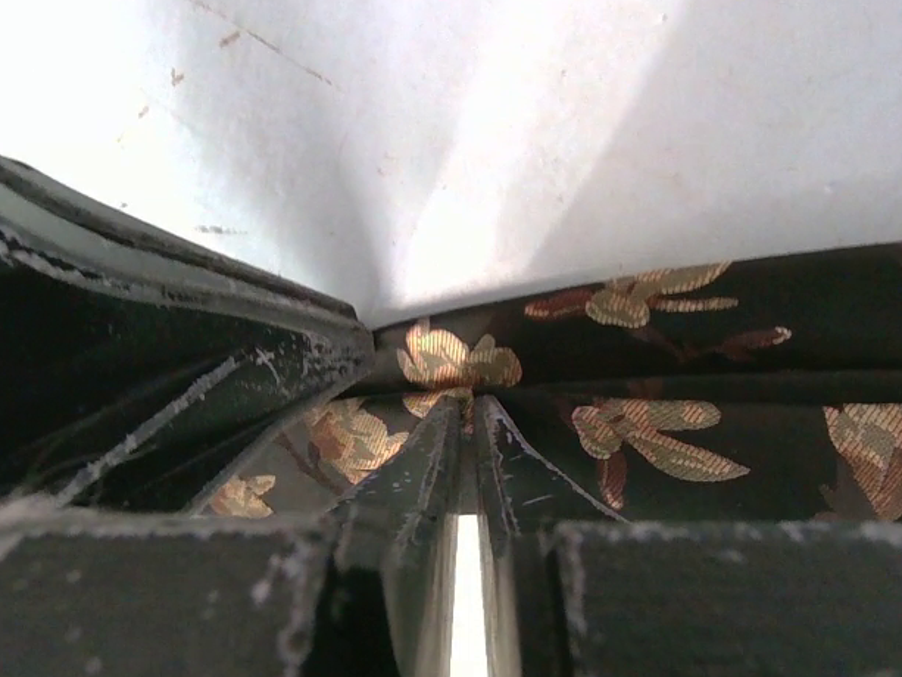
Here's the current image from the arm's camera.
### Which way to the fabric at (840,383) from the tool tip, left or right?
right

